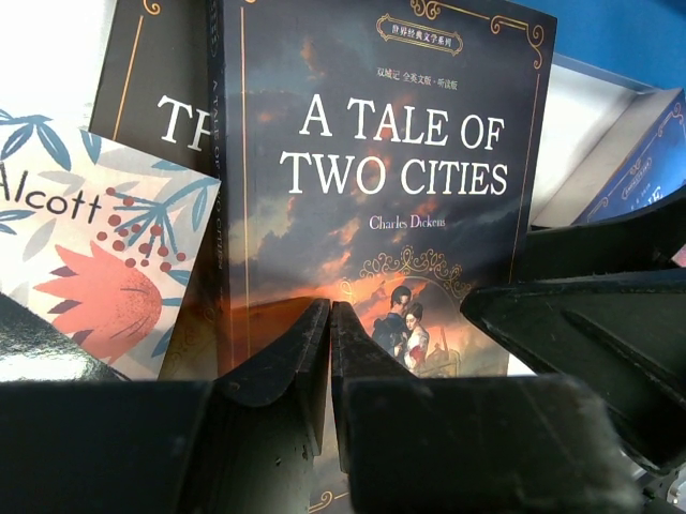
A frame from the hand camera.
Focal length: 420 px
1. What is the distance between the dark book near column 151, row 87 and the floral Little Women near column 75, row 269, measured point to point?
approx 6.0 centimetres
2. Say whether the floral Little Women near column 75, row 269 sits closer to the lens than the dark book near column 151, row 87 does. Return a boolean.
true
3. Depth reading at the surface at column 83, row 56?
It's roughly 12.2 centimetres from the lens.
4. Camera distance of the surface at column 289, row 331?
About 11.0 centimetres from the camera.
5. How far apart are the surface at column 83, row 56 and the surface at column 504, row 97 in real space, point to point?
About 15.4 centimetres apart.
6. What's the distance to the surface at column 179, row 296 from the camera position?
Depth: 11.7 centimetres.
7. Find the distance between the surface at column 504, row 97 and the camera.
Estimated at 17.6 centimetres.
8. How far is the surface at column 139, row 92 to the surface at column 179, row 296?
approx 6.3 centimetres
